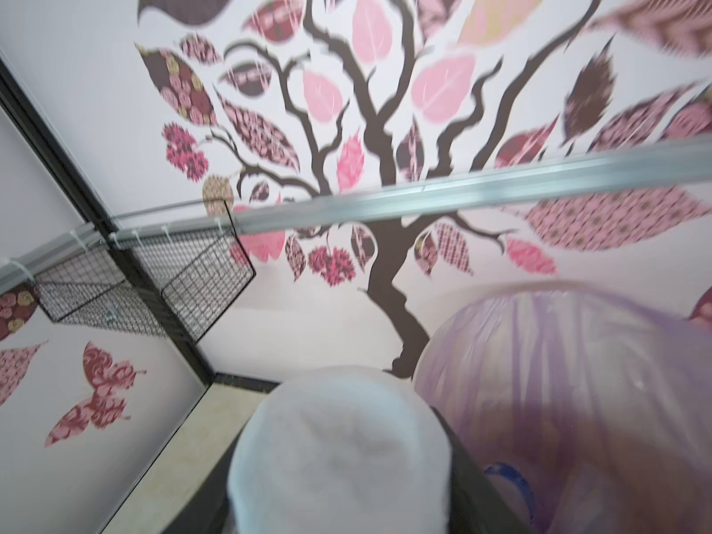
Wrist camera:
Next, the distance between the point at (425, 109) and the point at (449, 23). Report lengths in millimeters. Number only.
73
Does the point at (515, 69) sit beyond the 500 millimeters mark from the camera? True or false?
false
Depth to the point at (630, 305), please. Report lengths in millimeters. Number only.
297
